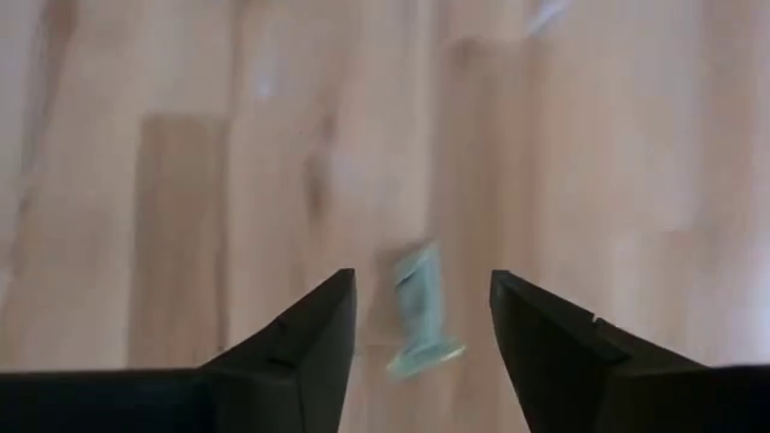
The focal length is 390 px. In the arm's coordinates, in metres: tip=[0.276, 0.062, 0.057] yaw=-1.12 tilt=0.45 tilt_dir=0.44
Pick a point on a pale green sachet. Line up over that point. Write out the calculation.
Pale green sachet: at (414, 315)
Where the gripper would land: (414, 272)
Offset right in the image ≈ 0.000 m
Offset up in the image ≈ -0.019 m
Image right, in the arm's axes = (cos(yaw), sin(yaw)) = (cos(-1.12), sin(-1.12)) = (0.436, -0.900)
Image up, in the arm's axes = (-sin(yaw), cos(yaw)) = (0.900, 0.436)
Move = offset right × image right + offset up × image up = 0.000 × (0.436, -0.900) + (-0.019) × (0.900, 0.436) = (-0.017, -0.008) m
Target = tip + move = (0.276, 0.062) + (-0.017, -0.008) = (0.259, 0.054) m
Distance to move = √((-0.017)² + (-0.008)²) = 0.019 m
Lined up already (within 0.02 m)? 0.019 < 0.02, so yes
